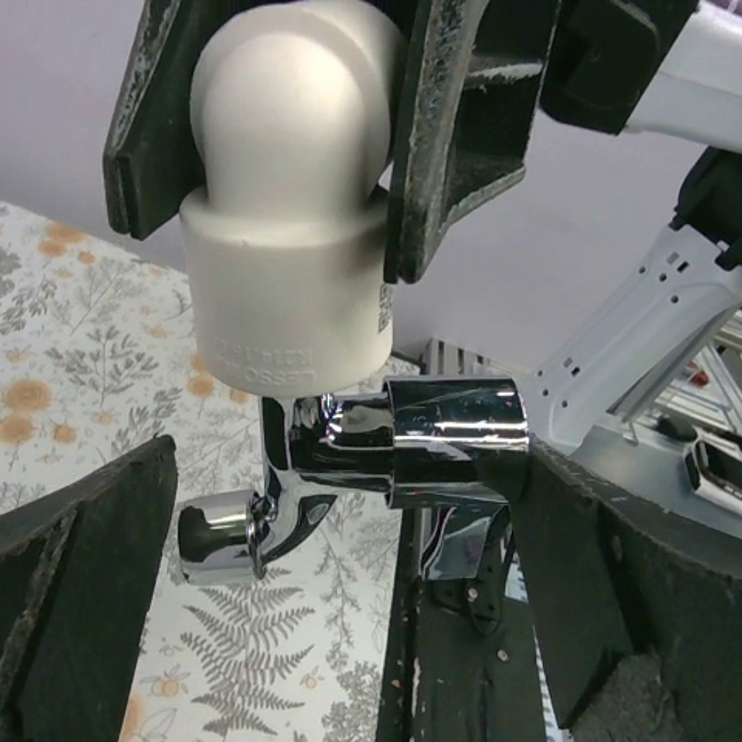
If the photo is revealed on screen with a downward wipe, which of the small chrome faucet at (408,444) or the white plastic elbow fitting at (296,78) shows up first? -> The white plastic elbow fitting
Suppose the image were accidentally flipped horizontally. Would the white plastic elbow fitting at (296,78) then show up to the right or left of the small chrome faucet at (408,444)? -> Right
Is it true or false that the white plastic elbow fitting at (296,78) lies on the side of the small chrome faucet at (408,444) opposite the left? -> False
